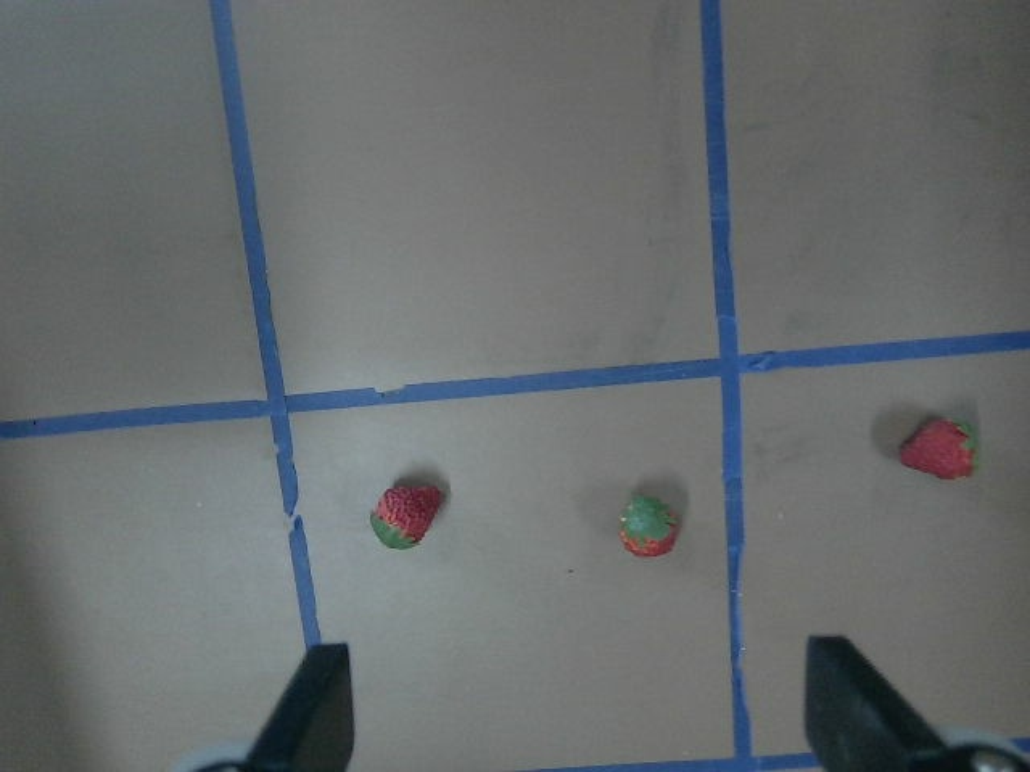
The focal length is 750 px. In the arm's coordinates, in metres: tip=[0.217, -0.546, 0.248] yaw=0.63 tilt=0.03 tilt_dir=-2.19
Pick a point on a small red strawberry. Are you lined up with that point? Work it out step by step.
Small red strawberry: at (942, 449)
Where the gripper would land: (557, 442)
Gap right in the image ≈ 0.194 m
Gap up in the image ≈ -0.003 m
Image right, in the arm's axes = (cos(yaw), sin(yaw)) = (cos(0.63), sin(0.63)) = (0.808, 0.589)
Image up, in the arm's axes = (-sin(yaw), cos(yaw)) = (-0.589, 0.808)
Move = gap right × image right + gap up × image up = 0.194 × (0.808, 0.589) + (-0.003) × (-0.589, 0.808) = (0.159, 0.112) m
New position = tip + move = (0.217, -0.546) + (0.159, 0.112) = (0.376, -0.434) m
Length of the move = √(0.159² + 0.112²) = 0.194 m
Lined up (within 0.02 m)? 0.194 ≥ 0.02, so no
